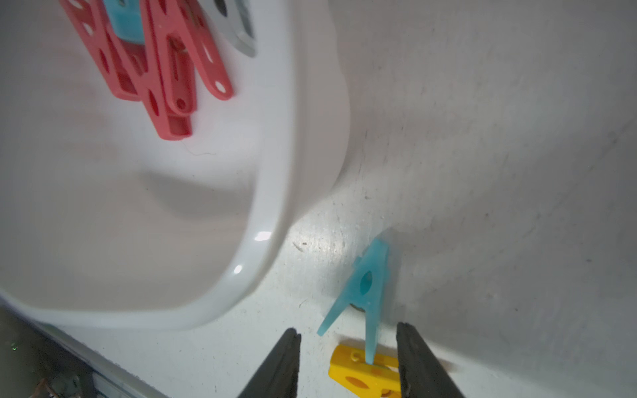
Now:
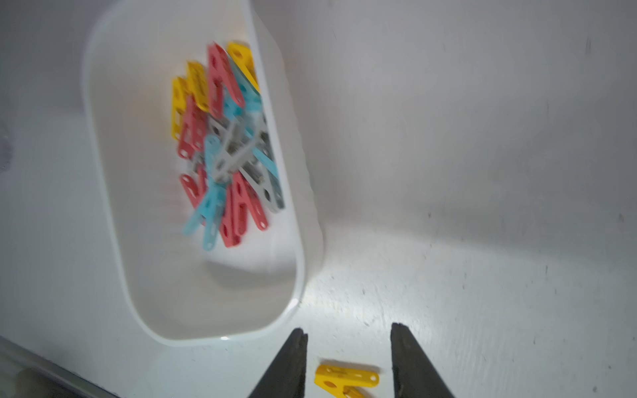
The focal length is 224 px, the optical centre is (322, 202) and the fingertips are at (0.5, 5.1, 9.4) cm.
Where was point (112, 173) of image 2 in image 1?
out of view
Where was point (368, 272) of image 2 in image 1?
[446, 184]
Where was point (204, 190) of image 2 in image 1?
[101, 12]
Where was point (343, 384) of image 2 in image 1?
[380, 387]
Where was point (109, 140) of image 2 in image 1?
out of view
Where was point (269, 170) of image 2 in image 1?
out of view
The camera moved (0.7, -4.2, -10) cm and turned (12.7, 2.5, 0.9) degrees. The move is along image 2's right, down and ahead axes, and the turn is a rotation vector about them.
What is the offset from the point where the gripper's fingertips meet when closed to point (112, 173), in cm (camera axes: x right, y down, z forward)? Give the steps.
In image 1: out of view, so can't triangulate
Depth: about 17.1 cm
Right of the camera: about -16.2 cm
Down from the camera: about -2.1 cm
Offset = (right, down, depth) - fingertips = (-16.2, -2.1, 17.1) - (0.5, 5.1, 9.4) = (-16.7, -7.2, 7.7) cm
Between the fingers? no
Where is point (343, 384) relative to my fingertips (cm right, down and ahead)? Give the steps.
In image 1: (380, 387)
Lens distortion: small
With the camera's turn undone = (380, 387) rotated by (-12.7, -2.5, -0.9) degrees = (387, 487)
Disparity in y = 487 - 384 = 103 px
Pixels from centre = 487 - 202 = 285 px
Depth = (focal length * move down - pixels from centre * move ahead) / disparity = (224 * (-4.2) - 285 * (-10)) / 103 = (-940.8 - (-2850)) / 103 = 1909.2 / 103 = 18.5 cm
Right of the camera: about 1.6 cm
Down from the camera: about 14.1 cm
Offset = (right, down, depth) - fingertips = (1.6, 14.1, 18.5) - (0.5, 5.1, 9.4) = (1.1, 9.0, 9.1) cm
Between the fingers? no
